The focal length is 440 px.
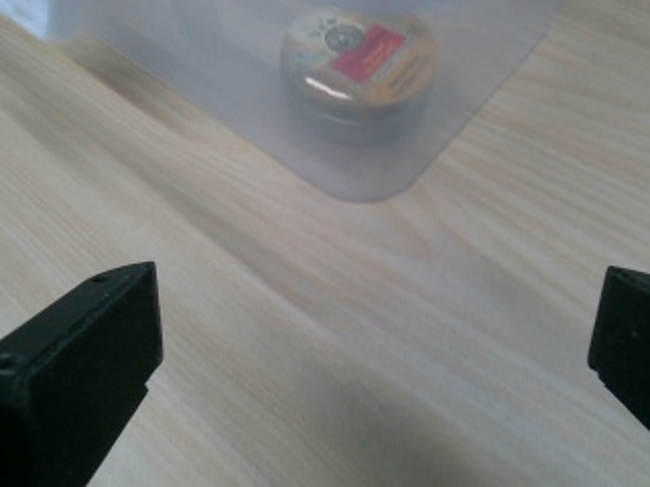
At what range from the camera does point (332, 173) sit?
19.3 centimetres

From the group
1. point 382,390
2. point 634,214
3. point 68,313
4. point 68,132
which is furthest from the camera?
point 68,132

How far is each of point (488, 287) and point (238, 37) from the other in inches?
7.12

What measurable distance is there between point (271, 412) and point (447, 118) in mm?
150

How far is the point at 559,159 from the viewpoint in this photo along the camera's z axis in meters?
0.194

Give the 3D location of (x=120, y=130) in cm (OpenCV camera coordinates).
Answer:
(-9.6, -5.3, 20.8)

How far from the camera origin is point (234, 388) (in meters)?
0.152

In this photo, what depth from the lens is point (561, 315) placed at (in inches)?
6.33

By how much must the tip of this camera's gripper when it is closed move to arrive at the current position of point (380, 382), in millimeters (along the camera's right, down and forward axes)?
(9, 41, 39)

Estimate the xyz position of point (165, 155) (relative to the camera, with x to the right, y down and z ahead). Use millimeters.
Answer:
(-72, -40, 200)

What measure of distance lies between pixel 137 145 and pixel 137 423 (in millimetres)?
122

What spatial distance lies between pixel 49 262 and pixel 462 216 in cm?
16.8

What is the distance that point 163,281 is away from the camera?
172 mm

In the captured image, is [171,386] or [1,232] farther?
[1,232]

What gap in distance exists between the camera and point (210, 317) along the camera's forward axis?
164 mm

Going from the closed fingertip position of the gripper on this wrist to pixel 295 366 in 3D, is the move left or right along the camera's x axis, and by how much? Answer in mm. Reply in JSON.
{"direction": "left", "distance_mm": 21}

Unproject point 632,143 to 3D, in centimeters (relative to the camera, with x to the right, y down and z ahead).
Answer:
(14.0, -4.6, 19.7)

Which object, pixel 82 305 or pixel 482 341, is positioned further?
pixel 482 341

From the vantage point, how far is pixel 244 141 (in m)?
0.203

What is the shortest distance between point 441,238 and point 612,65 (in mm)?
139

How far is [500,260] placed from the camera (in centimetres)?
17.2

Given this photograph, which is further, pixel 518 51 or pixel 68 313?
pixel 518 51

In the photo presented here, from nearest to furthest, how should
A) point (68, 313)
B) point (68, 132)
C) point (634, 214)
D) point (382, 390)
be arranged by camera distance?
point (68, 313) < point (382, 390) < point (634, 214) < point (68, 132)

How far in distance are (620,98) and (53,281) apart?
0.871 ft

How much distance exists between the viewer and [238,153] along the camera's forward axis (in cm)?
20.0

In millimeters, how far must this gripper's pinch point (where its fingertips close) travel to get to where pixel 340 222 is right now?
71

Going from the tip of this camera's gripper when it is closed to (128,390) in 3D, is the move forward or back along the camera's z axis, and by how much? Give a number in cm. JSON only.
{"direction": "back", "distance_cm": 3.2}
